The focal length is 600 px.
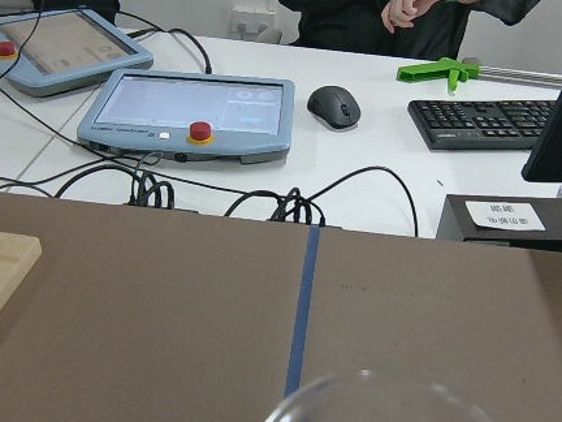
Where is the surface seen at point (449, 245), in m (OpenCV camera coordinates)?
(0.161, 0.033, 0.569)

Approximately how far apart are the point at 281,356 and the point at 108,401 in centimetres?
12.5

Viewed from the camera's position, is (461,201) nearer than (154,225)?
No

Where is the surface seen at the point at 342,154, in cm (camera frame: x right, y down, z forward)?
(9.1, -8.3, 87.9)

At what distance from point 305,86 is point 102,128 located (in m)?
0.37

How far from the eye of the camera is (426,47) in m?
1.27

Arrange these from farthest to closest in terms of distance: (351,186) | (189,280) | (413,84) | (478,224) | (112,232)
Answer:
(413,84) → (351,186) → (478,224) → (112,232) → (189,280)

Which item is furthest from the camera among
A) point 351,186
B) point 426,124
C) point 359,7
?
point 359,7

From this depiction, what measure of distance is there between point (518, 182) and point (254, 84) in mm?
440

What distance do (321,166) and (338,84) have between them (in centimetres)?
26.8

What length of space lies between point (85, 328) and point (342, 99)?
600mm

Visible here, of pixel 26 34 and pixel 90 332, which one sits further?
pixel 26 34

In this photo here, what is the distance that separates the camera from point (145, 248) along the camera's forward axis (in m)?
0.55

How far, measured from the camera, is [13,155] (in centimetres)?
84.3

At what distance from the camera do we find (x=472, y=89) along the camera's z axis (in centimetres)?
107.8

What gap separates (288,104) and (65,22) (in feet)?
1.64

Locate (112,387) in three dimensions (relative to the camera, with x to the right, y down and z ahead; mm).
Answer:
(-117, 123, 437)

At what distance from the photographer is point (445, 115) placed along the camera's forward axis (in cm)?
95.4

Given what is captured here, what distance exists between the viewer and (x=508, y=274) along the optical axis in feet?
1.78

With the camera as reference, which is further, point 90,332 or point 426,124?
point 426,124

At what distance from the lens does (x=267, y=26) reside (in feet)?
7.91

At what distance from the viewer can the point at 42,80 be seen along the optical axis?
95.1 centimetres

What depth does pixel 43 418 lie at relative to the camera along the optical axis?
16.37 inches
